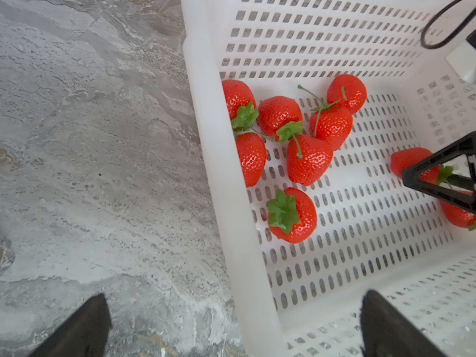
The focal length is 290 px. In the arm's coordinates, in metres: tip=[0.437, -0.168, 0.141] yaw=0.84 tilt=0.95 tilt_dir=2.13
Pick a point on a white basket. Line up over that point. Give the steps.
White basket: pixel (285, 24)
Spot straight below the gripper: (171, 293)
Error right in the image ~ 0.062 m
Error up in the image ~ 0.182 m
Image right, in the arm's axes = (cos(yaw), sin(yaw)) = (cos(0.84), sin(0.84)) = (0.667, 0.745)
Image up, in the arm's axes = (-sin(yaw), cos(yaw)) = (-0.745, 0.667)
Move = error right * image right + error up * image up = 0.062 * (0.667, 0.745) + 0.182 * (-0.745, 0.667) = (-0.094, 0.168) m
Target = tip + move = (0.437, -0.168) + (-0.094, 0.168) = (0.343, 0.000) m
Length of the move = sqrt((-0.094)**2 + 0.168**2) = 0.193 m
Already lined up (within 0.02 m)? 0.193 >= 0.02, so no
